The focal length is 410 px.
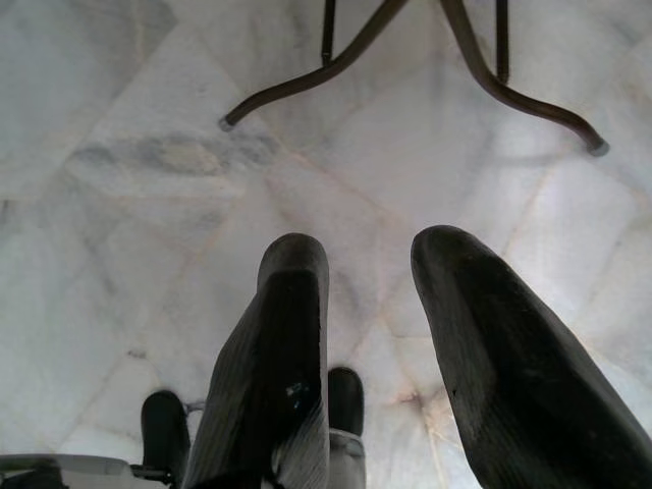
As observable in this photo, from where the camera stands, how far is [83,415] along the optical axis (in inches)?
26.11

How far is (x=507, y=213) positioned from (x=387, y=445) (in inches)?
16.18

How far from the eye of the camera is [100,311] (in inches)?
27.23

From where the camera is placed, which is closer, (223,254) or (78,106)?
(223,254)

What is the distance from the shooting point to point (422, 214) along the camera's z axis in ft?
2.215

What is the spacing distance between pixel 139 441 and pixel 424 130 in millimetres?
689

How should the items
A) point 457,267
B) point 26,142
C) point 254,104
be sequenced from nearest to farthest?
point 457,267
point 254,104
point 26,142

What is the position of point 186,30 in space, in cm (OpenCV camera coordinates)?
(-27.8, -42.4, 81.8)

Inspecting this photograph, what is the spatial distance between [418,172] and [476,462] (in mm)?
649

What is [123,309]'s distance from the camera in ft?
2.258

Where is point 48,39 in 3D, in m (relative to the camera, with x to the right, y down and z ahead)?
(-0.592, -0.432, 0.872)

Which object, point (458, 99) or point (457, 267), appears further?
point (458, 99)

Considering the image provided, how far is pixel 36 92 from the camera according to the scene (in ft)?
2.776

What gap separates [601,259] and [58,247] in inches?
36.02

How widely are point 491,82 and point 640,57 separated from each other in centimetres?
38.1

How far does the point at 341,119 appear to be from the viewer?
2.349 feet

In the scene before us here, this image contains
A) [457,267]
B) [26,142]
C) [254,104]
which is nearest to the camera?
[457,267]

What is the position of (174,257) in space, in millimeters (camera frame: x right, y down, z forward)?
(-257, 27, 697)

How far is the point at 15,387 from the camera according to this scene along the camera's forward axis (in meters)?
0.683

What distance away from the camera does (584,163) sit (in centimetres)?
67.1

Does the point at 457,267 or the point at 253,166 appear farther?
the point at 253,166

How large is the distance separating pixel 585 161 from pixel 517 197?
0.129 metres

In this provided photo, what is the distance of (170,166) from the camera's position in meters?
0.733
